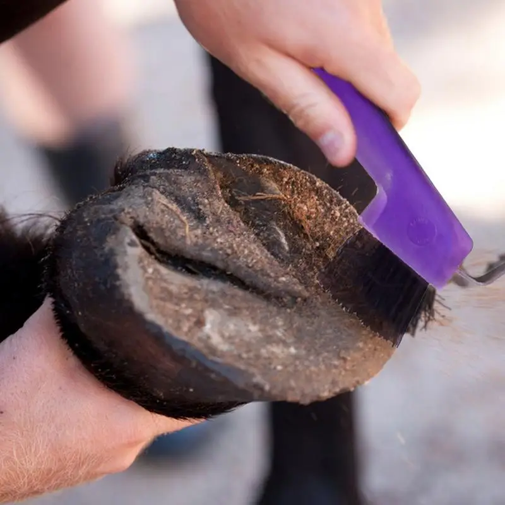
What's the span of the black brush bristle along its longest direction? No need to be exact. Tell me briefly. Roughly 4 centimetres at its longest.
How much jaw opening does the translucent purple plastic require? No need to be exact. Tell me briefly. About 3 centimetres, judging by the image.
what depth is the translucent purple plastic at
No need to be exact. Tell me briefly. Maybe 41 centimetres.
